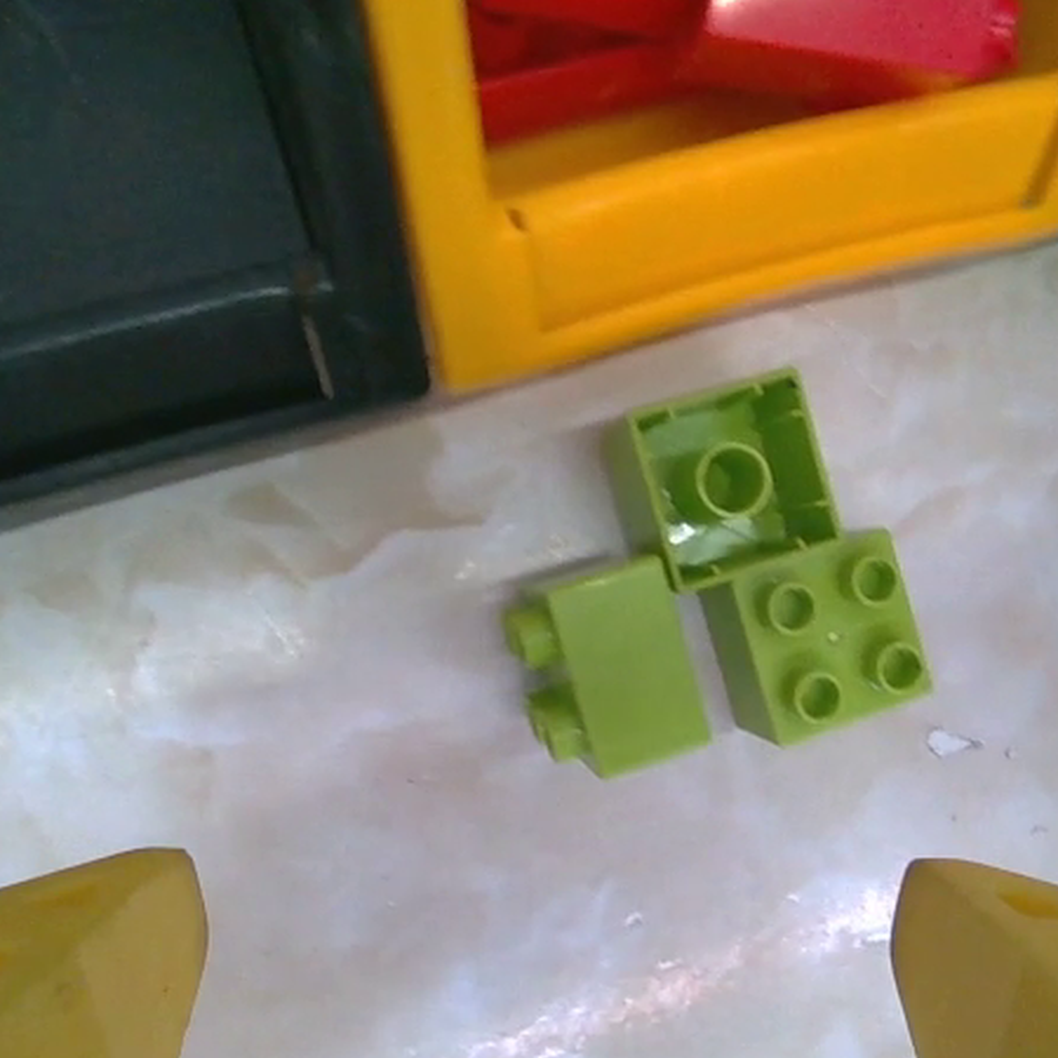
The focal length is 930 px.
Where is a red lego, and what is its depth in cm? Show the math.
Pixel: (835, 50)
Endpoints: (685, 50), (1014, 50)
Span in the image = 1014 - 685 = 329 px
True span ≈ 4.5 cm
Distance from the camera = focal length × true span / span in the image = 930 × 4.5 / 329 = 12.7 cm
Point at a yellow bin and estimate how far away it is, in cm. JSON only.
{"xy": [581, 240], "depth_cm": 13.1}
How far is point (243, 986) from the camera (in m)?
0.17
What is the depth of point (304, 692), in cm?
16.7
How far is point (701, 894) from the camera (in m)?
0.18
